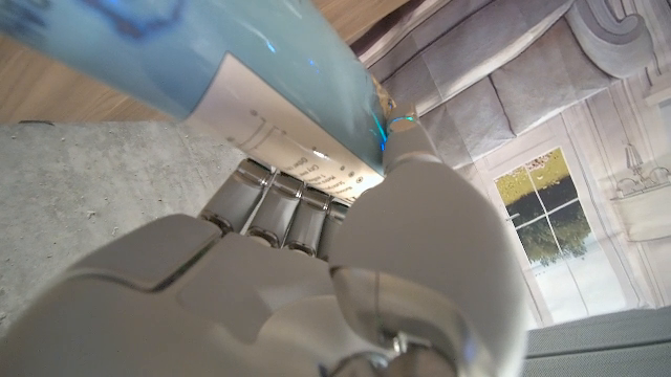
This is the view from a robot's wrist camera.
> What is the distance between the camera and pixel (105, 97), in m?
0.359
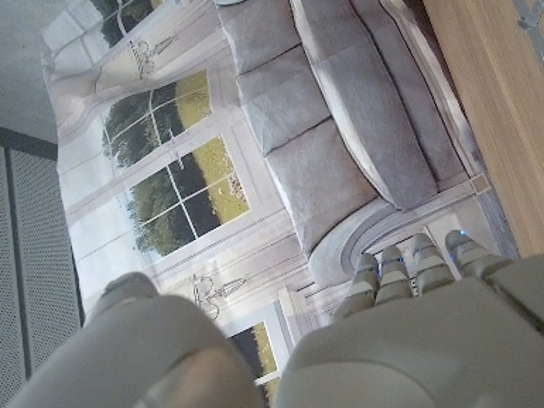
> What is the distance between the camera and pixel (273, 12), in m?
0.716
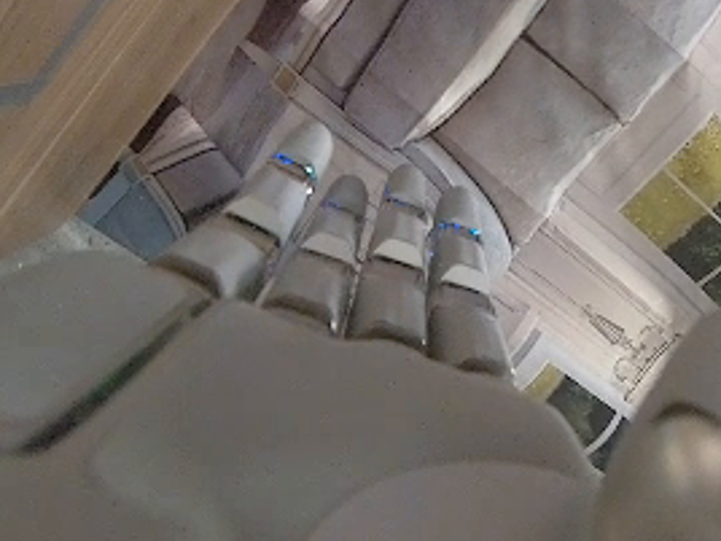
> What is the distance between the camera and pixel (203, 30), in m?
0.635
